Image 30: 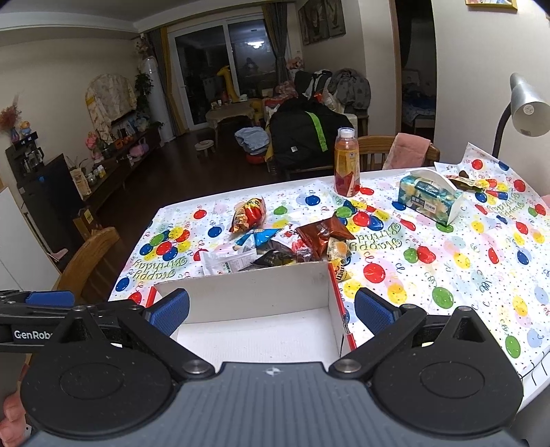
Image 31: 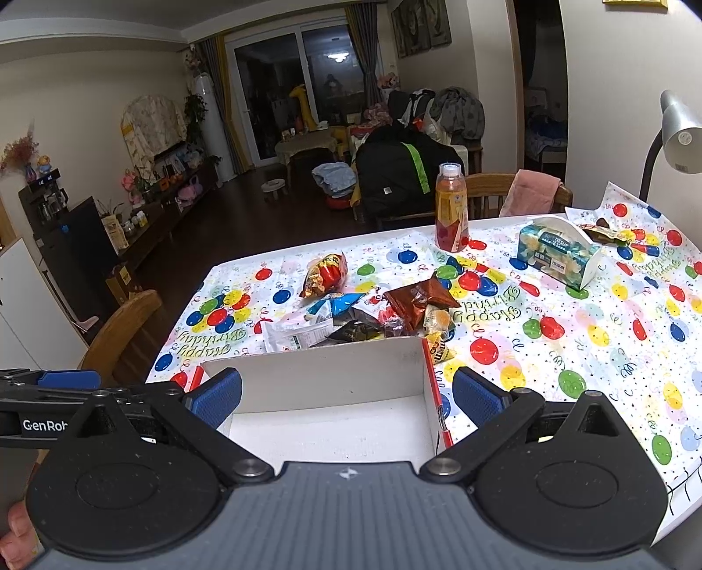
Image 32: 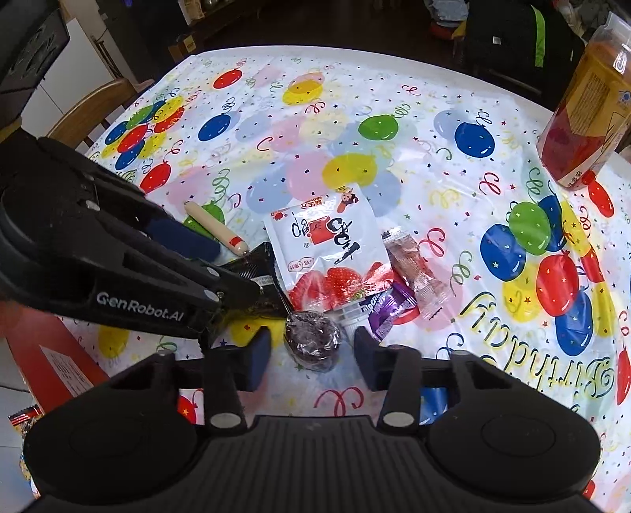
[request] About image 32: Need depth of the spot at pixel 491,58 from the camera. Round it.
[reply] Around 3 ft.
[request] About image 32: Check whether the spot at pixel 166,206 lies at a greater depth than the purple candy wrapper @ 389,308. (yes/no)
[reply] Yes.
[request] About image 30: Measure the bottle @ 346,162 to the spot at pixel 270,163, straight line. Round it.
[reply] Around 6 ft.
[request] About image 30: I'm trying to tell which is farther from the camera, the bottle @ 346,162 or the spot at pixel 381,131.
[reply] The spot at pixel 381,131.
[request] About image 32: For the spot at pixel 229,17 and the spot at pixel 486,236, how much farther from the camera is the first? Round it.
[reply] Around 5 ft.
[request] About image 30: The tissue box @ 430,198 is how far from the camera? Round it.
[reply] Around 2 ft.
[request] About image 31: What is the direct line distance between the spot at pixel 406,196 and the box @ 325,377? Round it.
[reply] Around 6 ft.
